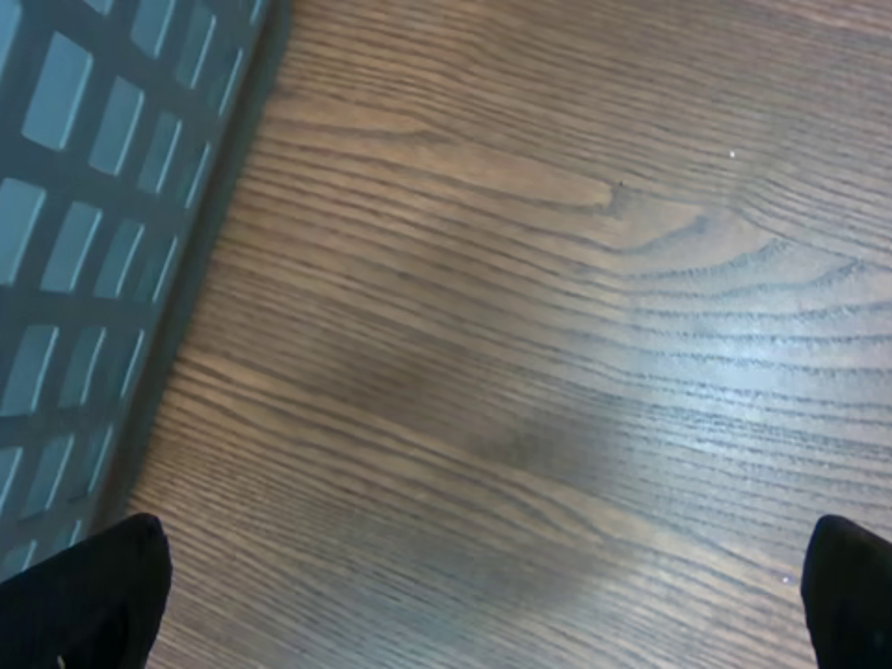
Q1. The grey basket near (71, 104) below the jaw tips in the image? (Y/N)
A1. N

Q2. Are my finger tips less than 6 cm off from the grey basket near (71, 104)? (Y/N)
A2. N

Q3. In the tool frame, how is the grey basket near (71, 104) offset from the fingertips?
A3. left: 10.2 cm, up: 5.8 cm and forward: 9.1 cm

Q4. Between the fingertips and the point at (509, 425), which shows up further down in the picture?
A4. the fingertips

